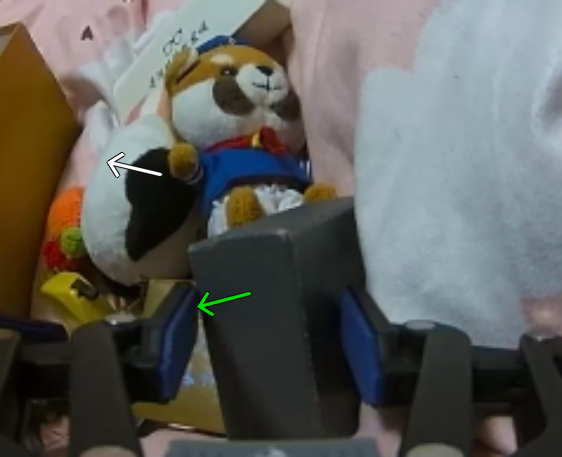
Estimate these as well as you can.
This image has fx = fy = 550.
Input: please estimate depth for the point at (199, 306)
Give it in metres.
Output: 0.127
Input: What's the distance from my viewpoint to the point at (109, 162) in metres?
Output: 0.246
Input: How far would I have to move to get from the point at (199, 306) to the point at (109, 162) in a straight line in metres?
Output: 0.143
